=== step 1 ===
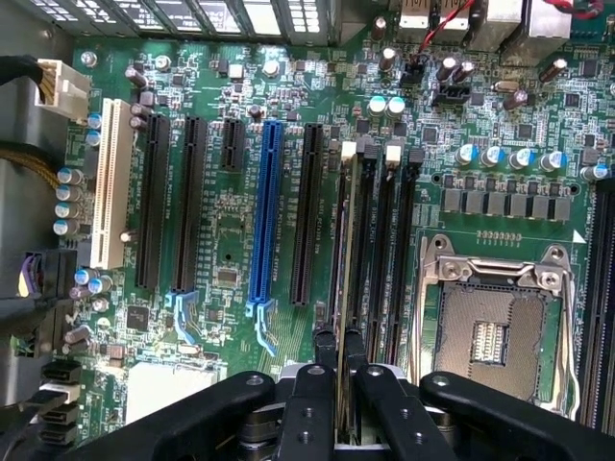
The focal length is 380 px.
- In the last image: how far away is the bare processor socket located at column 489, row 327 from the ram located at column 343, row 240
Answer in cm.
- 8.5 cm
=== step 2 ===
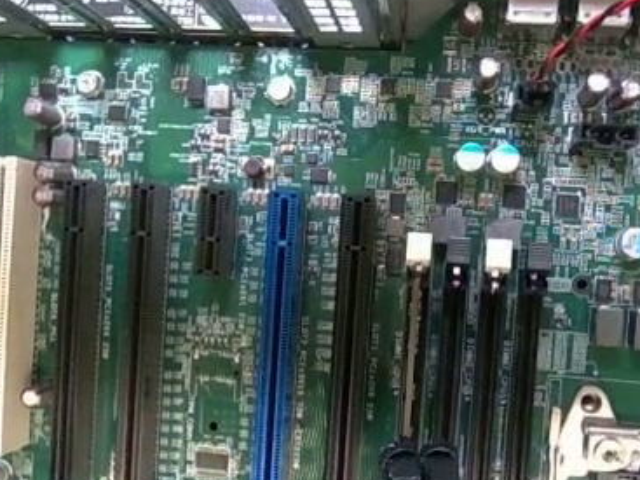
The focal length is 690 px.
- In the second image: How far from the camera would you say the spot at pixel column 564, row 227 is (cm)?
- 18.9 cm
